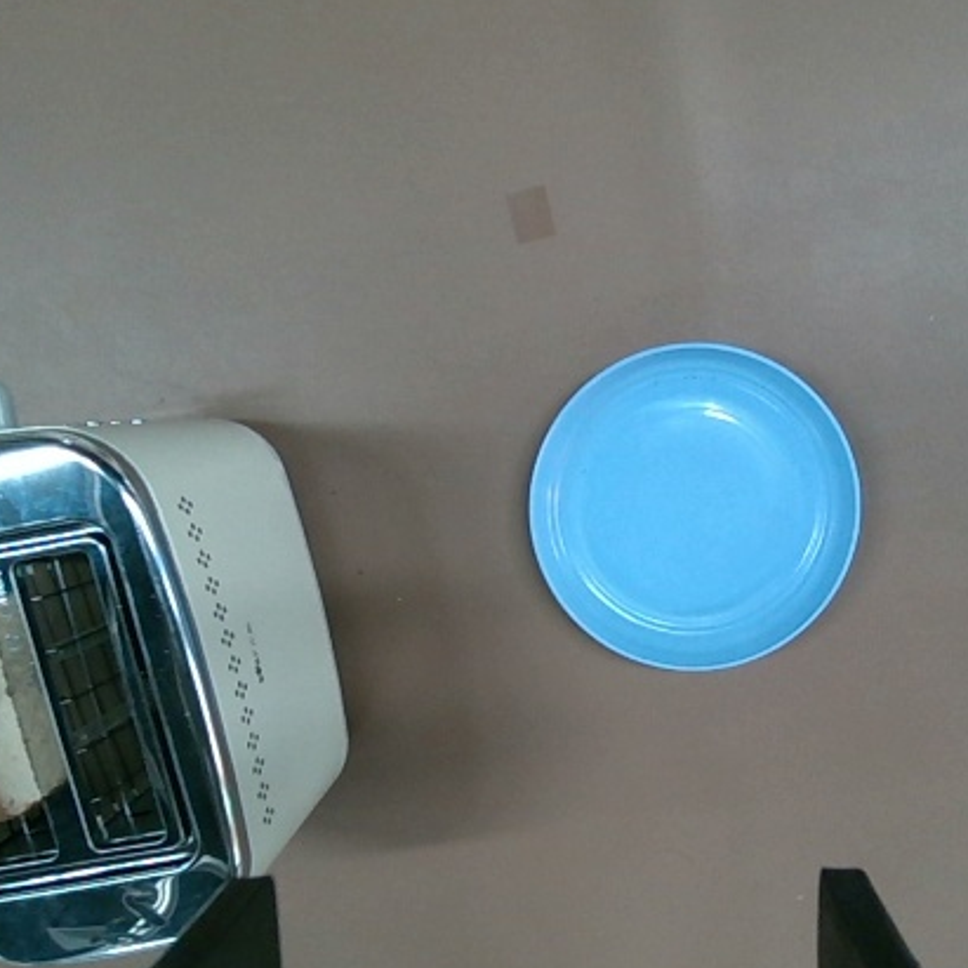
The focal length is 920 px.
Query: Drag the toaster horizontally toward the nearest side edge of the frame. Which of its sides is at the front, right or left?
Result: Left.
Query: Say someone nudges the toaster straight away from the middle of the picture. Would it slide left or right?
Result: Left.
